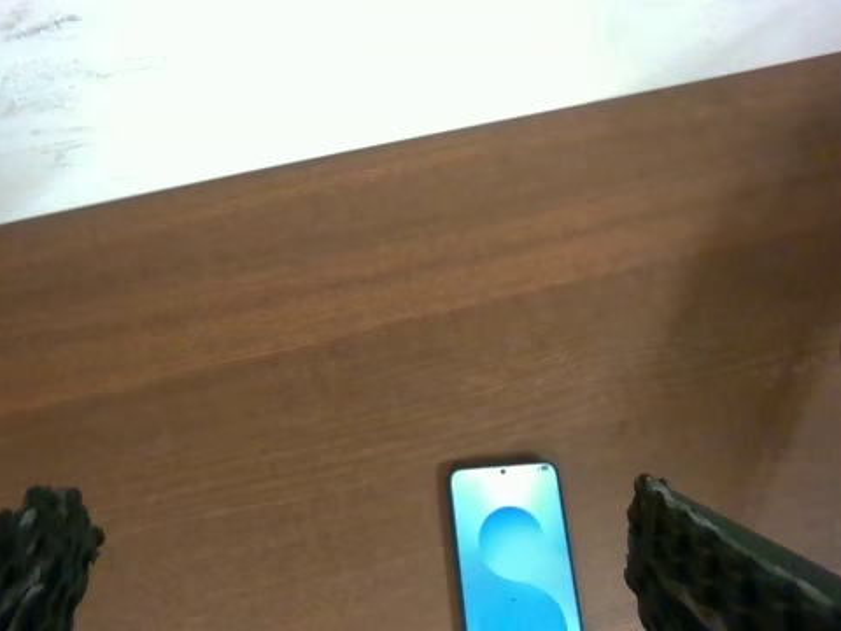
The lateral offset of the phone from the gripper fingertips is 9.7 cm to the right.
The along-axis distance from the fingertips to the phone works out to 21.4 cm.
